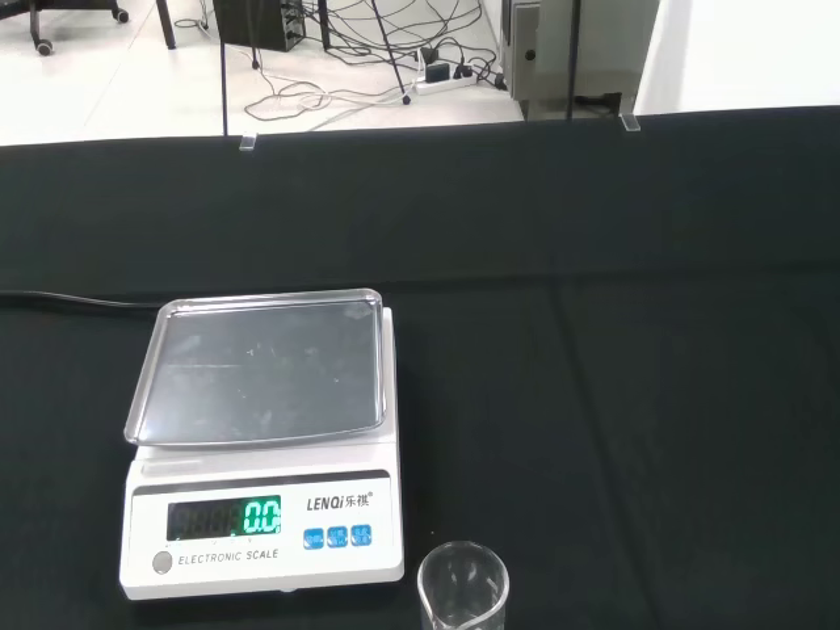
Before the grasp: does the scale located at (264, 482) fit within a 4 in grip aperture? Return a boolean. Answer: false
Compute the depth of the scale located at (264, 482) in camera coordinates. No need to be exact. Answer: 56 cm
